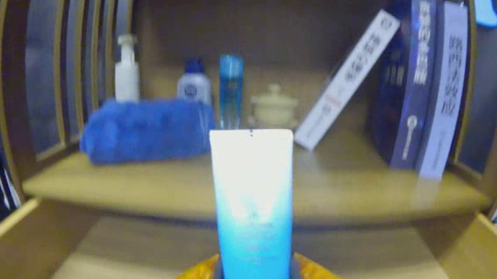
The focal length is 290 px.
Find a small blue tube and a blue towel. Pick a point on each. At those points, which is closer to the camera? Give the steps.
Small blue tube: at (250, 153), depth ≈ 12.6 cm
Blue towel: at (149, 131), depth ≈ 31.5 cm
Comparison: 12.6 < 31.5
Closer: small blue tube
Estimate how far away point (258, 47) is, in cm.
51.0
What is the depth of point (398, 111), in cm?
33.8
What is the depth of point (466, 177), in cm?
30.2
